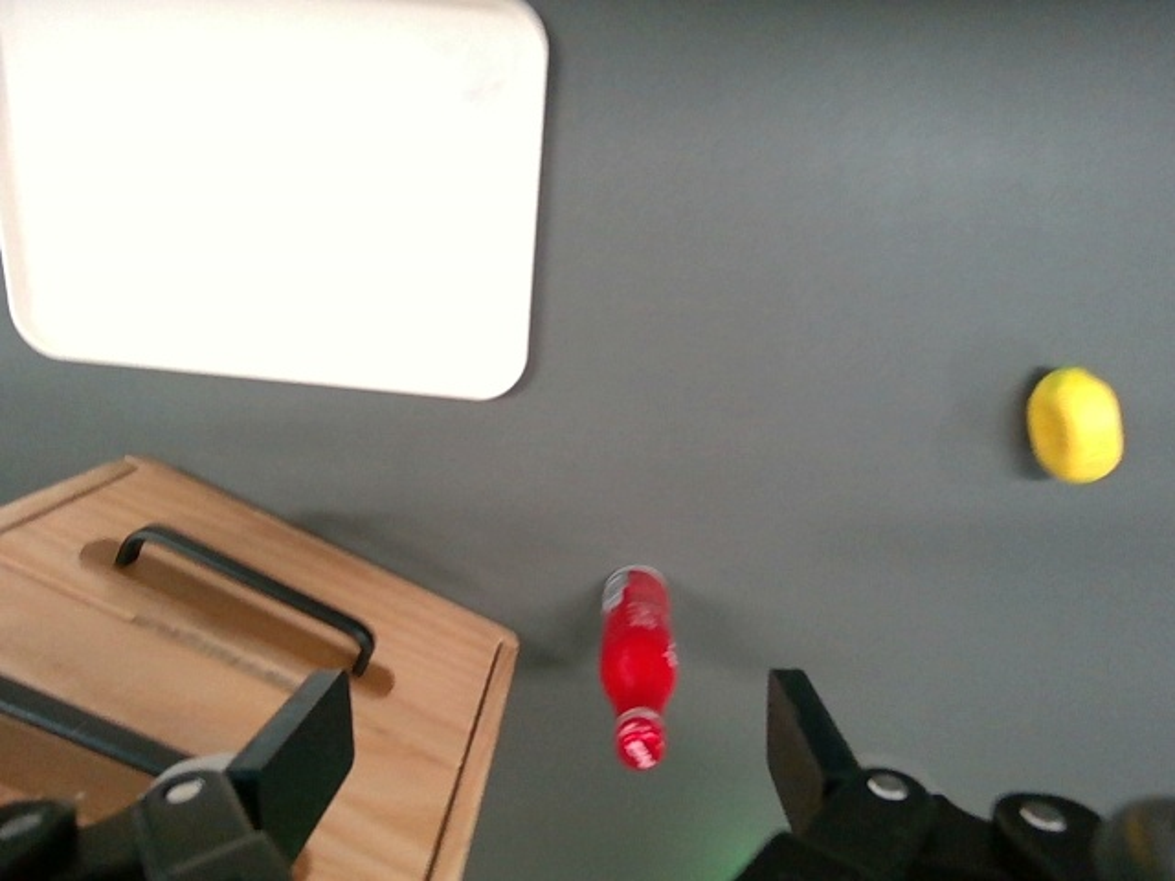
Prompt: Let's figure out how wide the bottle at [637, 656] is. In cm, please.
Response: 5.0cm.

